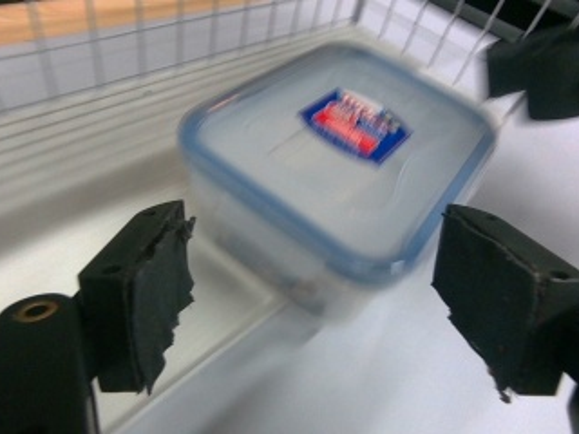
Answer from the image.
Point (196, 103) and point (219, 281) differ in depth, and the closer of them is point (219, 281).
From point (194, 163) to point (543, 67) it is 12 cm.
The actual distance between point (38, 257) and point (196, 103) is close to 12 cm.
